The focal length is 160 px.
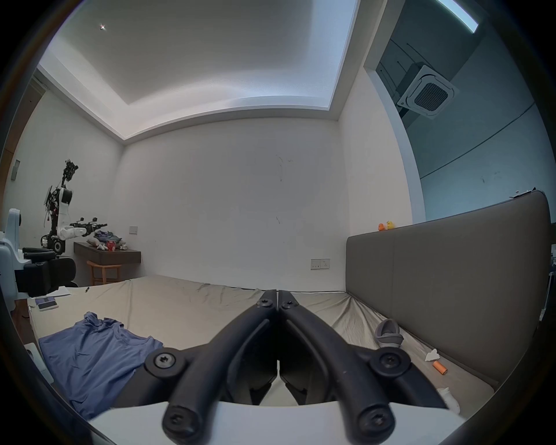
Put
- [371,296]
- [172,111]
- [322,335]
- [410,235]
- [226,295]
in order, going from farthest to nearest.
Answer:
1. [172,111]
2. [226,295]
3. [371,296]
4. [410,235]
5. [322,335]

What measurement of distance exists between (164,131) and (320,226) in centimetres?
252.0

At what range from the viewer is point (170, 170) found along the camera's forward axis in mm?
1705

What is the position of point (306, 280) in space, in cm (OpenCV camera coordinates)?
(25.8, 51.8, 140.6)

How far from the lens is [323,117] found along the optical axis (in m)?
1.65

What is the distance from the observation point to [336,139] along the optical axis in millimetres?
1659

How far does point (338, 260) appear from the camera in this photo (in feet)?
4.67

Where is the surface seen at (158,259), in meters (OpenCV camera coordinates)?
(-1.325, 0.403, 1.492)

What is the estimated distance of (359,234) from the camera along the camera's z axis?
117.6cm

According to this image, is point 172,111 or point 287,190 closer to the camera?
point 287,190

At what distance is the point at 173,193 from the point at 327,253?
1793 mm

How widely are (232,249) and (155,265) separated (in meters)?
0.99

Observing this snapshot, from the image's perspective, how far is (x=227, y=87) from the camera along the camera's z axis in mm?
1537

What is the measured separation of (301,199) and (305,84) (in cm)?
138.6

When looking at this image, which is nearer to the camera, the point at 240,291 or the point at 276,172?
the point at 240,291

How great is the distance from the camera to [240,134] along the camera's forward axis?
1751 millimetres

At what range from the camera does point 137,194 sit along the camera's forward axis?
1668mm

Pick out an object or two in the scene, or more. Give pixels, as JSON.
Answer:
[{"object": "blue short-sleeved shirt", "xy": [93, 355]}]
